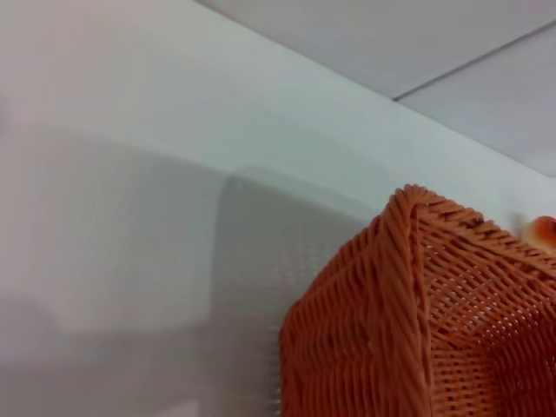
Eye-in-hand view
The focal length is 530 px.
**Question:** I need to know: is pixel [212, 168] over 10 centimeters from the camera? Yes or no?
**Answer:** Yes

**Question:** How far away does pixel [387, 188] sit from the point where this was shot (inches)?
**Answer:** Roughly 15.5 inches.

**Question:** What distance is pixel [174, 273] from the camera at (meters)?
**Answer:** The depth is 0.248 meters.

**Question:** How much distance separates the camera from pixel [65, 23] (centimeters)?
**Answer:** Pixel [65, 23] sits about 25.1 centimeters away.

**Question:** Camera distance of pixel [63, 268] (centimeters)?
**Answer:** Its depth is about 21.5 centimeters.

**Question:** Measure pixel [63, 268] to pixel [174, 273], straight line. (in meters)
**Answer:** Looks like 0.051 meters.

